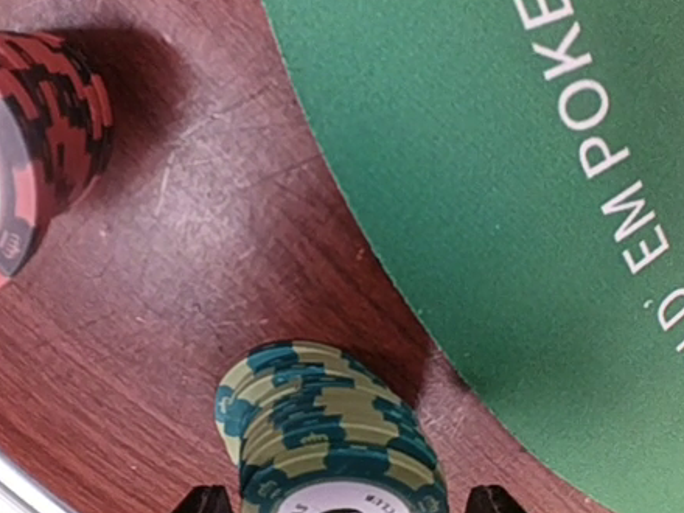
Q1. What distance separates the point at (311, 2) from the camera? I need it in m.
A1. 0.084

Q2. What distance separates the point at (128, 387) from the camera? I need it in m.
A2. 0.118

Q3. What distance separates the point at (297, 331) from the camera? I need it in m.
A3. 0.110

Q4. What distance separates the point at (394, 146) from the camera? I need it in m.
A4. 0.093

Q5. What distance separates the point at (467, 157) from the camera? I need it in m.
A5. 0.093

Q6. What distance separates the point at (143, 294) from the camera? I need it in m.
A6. 0.108

